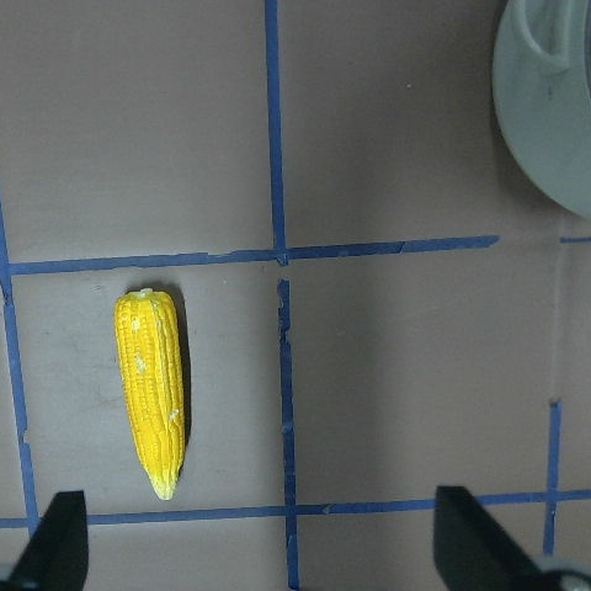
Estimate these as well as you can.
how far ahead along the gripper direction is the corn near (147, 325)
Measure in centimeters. 29.2 cm
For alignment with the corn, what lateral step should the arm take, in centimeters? 6.4 cm to the left
